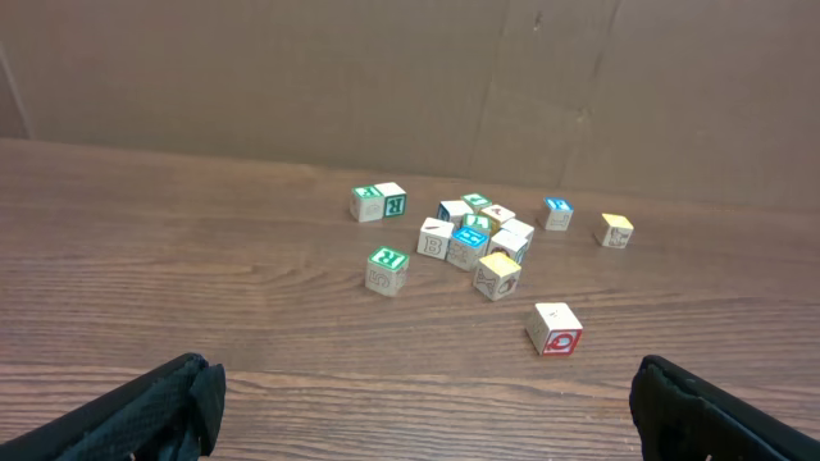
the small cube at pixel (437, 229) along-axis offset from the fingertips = 0.315 m
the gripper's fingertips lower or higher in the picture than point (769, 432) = higher
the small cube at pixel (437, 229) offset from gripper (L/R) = 0.026 m right
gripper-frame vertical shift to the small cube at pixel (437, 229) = 0.115 m down
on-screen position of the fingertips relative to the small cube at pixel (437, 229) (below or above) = below
